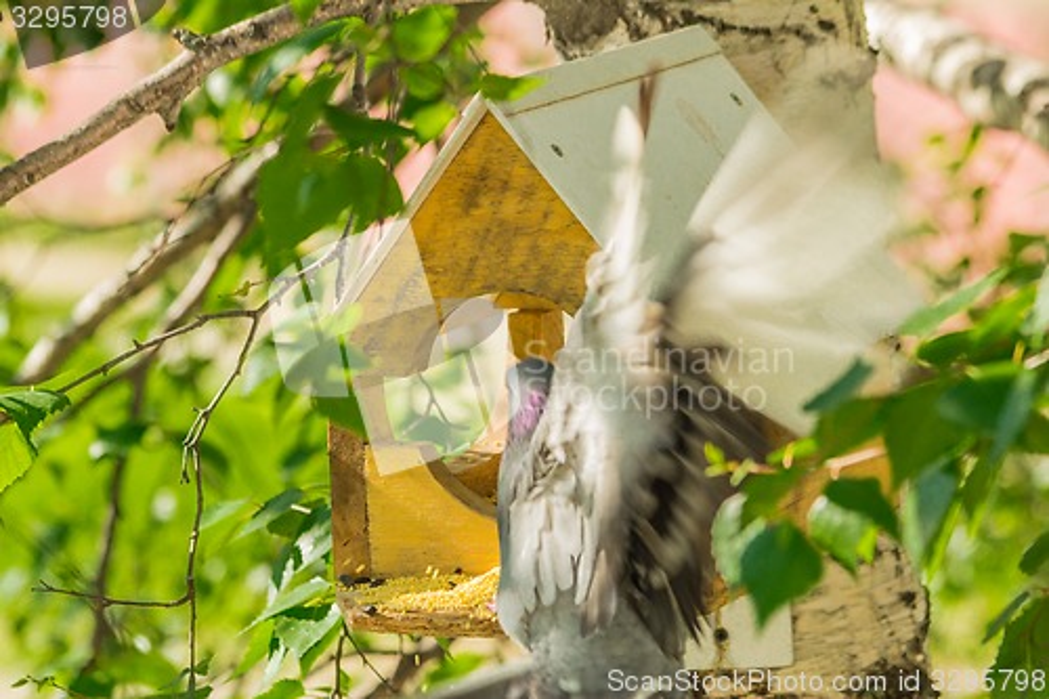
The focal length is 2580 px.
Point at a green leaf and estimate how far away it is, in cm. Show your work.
Position in the image: (303, 196)
Edge pixels: (265, 231), (343, 158)
Span in pixels = √((343 - 265)² + (231 - 158)²) = 107 px
True span ≈ 5.0 cm
Distance from the camera = focal length × true span / span in pixels = 2580 × 5.0 / 107 = 120.6 cm
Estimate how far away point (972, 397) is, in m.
0.90
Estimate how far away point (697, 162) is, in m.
1.25
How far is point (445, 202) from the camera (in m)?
1.24
